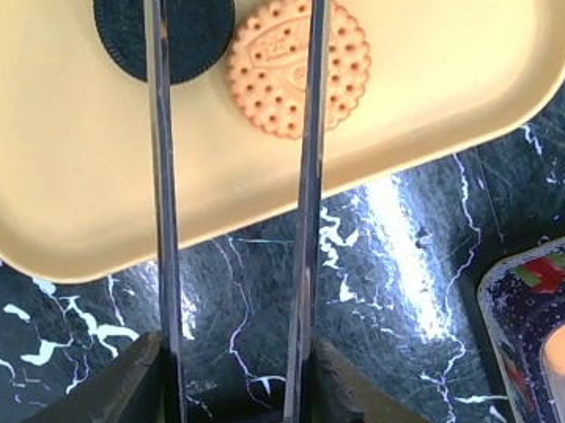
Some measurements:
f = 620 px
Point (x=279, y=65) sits 20.9 cm from the camera.
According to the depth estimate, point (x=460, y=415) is 26.4 cm from the camera.
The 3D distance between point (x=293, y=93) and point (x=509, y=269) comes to 10.6 cm.
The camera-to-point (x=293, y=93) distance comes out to 21.2 cm.
